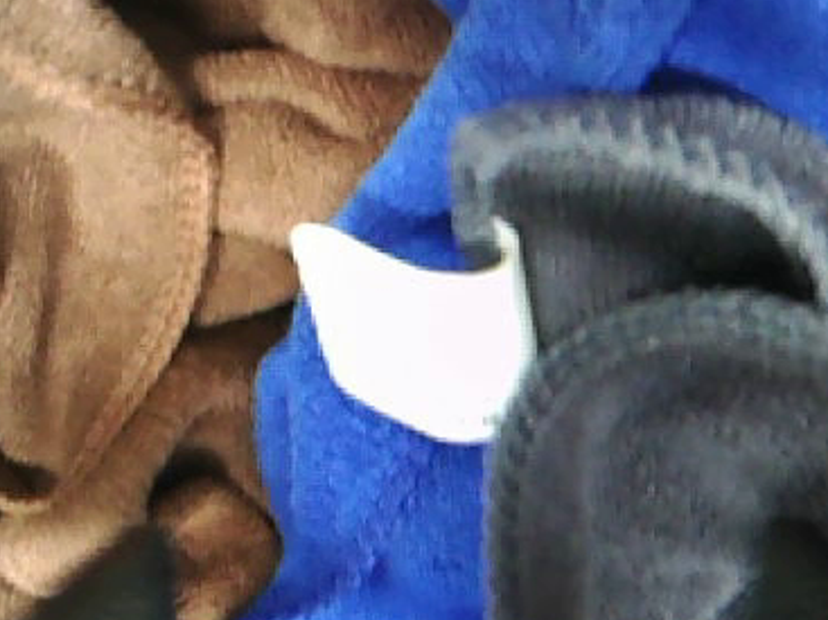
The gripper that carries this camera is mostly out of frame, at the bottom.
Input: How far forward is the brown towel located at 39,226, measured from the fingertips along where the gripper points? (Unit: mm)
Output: 56 millimeters
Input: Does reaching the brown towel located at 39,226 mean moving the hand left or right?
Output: Left
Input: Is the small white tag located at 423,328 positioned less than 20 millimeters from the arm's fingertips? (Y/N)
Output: N
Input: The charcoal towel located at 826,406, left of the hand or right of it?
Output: Right
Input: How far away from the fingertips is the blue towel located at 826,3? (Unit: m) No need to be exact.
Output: 0.07 meters
